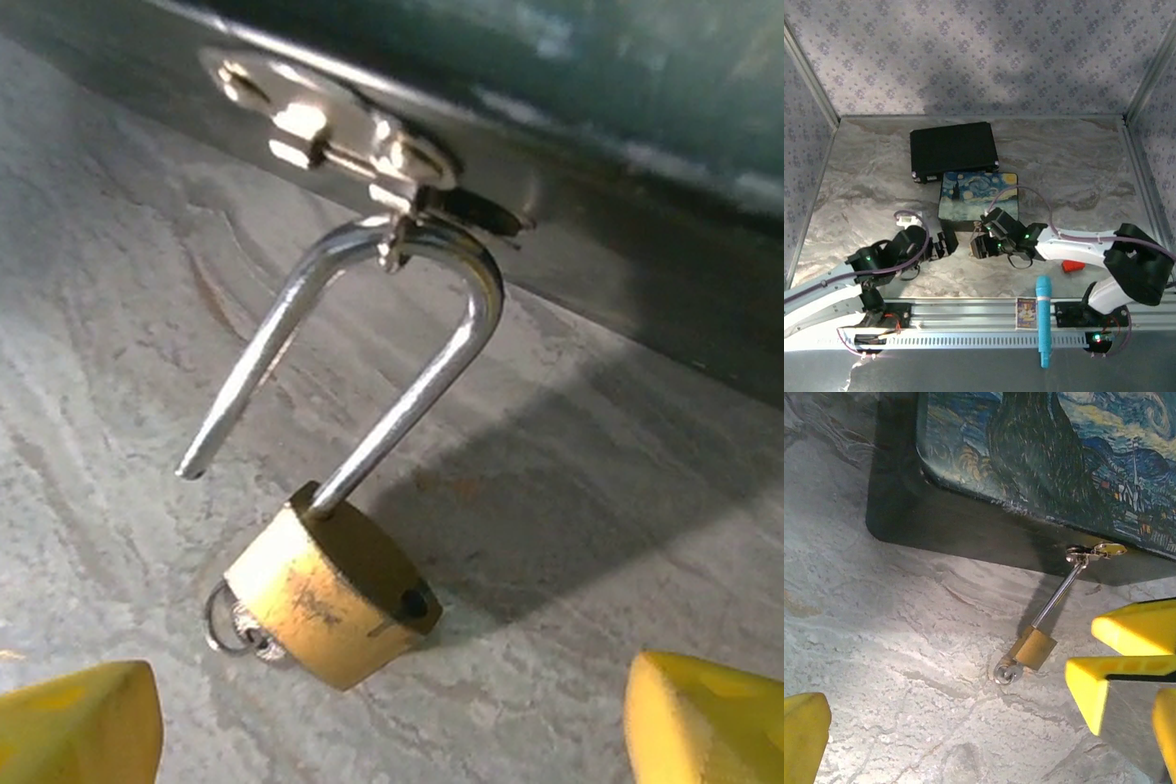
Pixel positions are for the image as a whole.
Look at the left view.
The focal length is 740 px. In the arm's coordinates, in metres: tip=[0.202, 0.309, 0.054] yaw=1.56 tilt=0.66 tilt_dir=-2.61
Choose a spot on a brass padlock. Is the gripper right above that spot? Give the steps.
Brass padlock: at (330, 594)
Going straight down, the gripper lands at: (470, 640)
Gap right in the image ≈ -0.016 m
Gap up in the image ≈ 0.010 m
Image right, in the arm's axes = (cos(yaw), sin(yaw)) = (cos(1.56), sin(1.56)) = (0.011, 1.000)
Image up, in the arm's axes = (-sin(yaw), cos(yaw)) = (-1.000, 0.011)
Move = gap right * image right + gap up * image up = -0.016 * (0.011, 1.000) + 0.010 * (-1.000, 0.011) = (-0.010, -0.016) m
New position = tip + move = (0.202, 0.309) + (-0.010, -0.016) = (0.192, 0.293) m
Distance to move = sqrt((-0.010)^2 + (-0.016)^2) = 0.019 m
Lined up (within 0.02 m)? 0.019 < 0.02, so yes
